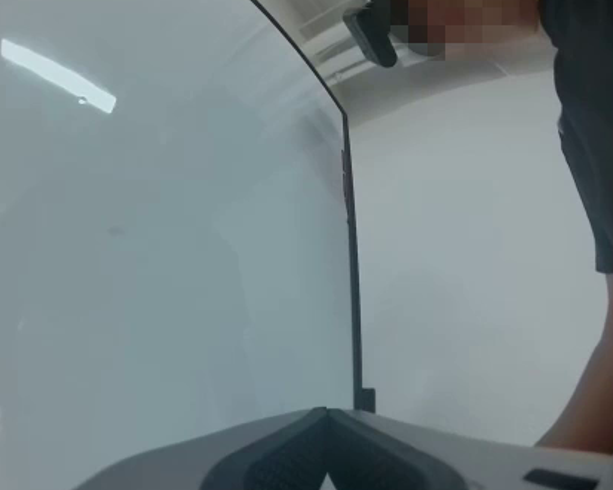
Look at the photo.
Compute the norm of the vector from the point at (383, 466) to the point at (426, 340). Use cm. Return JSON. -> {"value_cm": 75.4}
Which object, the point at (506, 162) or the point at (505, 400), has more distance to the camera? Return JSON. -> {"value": "point at (506, 162)"}
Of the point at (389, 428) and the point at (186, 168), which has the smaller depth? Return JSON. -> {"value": "point at (389, 428)"}
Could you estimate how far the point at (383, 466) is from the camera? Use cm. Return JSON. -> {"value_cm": 4.9}
